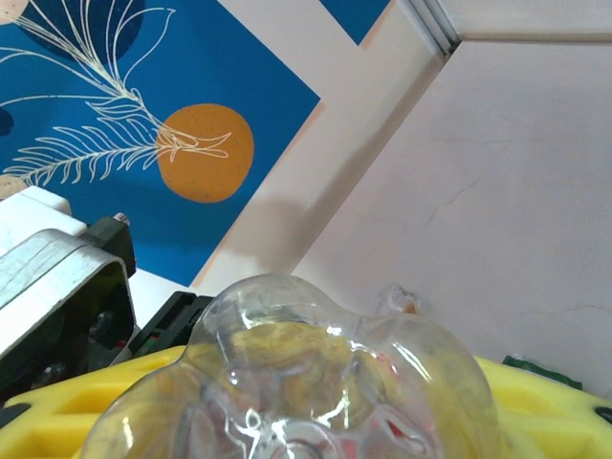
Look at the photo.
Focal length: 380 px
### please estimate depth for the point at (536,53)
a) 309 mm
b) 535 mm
b)

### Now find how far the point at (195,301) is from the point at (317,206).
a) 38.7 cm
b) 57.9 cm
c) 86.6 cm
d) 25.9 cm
b)

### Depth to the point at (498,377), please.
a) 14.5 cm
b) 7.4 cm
b)

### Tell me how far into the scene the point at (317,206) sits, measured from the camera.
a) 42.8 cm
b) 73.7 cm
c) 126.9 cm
b)

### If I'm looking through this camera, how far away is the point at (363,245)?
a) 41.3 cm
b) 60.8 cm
b)

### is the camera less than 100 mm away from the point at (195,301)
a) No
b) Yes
a)

